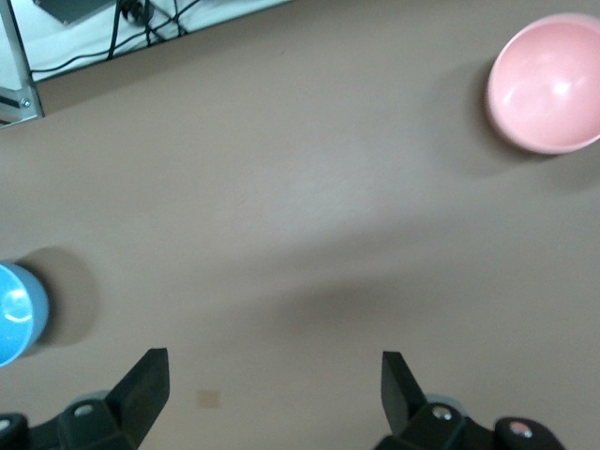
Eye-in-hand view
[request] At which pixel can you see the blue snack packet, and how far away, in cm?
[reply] no blue snack packet visible
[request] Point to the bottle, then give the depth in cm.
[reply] not in this picture
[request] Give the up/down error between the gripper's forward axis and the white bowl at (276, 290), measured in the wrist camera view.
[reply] not in this picture
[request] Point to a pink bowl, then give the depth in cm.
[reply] (549, 82), 40.1 centimetres
